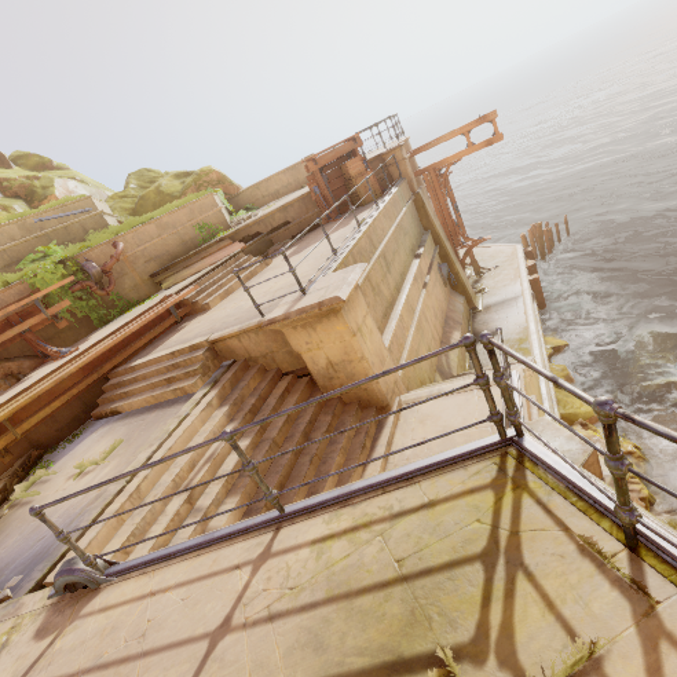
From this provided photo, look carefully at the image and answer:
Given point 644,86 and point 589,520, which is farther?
point 644,86

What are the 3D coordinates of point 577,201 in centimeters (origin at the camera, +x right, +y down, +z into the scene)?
(1737, -987, 3199)

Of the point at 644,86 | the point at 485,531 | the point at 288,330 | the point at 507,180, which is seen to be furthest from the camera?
the point at 644,86

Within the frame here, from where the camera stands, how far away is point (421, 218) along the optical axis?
1706cm

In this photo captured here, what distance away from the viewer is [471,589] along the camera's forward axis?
8.33 ft

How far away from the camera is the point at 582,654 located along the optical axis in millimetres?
1941

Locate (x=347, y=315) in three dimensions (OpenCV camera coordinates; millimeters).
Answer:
(158, -359, 7310)

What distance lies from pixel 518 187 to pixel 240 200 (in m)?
32.5

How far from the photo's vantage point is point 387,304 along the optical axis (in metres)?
11.2

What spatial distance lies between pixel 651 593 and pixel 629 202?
31.8 metres

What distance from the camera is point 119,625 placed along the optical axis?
12.0 ft

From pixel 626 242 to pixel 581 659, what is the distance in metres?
26.0

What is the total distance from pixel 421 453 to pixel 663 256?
19.9m

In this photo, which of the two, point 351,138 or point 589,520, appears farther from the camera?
point 351,138

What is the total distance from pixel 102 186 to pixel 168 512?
2543 cm

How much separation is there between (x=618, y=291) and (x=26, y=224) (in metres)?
22.3

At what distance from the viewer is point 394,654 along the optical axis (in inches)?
95.0

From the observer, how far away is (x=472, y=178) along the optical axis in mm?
58130

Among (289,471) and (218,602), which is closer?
(218,602)

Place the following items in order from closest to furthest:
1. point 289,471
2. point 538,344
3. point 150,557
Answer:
point 150,557 < point 289,471 < point 538,344

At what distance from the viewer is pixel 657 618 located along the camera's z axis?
199cm

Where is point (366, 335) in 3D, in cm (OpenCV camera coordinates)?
(51, -4, 781)

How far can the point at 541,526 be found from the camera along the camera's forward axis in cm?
269
